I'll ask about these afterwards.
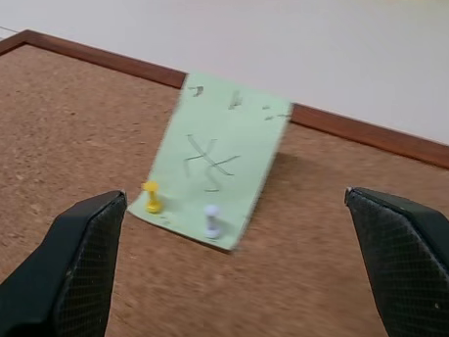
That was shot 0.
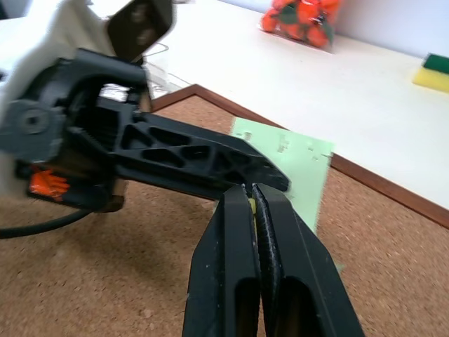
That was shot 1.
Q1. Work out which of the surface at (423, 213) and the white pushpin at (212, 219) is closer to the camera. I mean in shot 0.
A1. The surface at (423, 213).

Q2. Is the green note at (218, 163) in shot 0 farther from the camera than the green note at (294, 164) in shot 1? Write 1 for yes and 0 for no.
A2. 1

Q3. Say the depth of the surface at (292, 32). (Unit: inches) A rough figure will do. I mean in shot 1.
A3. 20 in.

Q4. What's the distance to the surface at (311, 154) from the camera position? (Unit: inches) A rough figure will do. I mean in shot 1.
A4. 5 in.

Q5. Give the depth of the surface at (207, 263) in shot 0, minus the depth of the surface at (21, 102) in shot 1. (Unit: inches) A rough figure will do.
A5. 2 in.

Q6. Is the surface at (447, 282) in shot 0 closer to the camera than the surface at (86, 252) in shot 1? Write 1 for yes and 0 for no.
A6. 1

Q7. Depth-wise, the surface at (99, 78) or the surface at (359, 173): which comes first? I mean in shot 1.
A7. The surface at (99, 78).

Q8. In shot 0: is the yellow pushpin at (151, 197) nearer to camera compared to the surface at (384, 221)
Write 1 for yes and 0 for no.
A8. 0

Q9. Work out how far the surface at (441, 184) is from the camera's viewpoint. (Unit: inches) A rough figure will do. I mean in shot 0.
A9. 7 in.

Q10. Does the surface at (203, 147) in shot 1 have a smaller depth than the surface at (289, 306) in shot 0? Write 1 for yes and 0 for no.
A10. 1

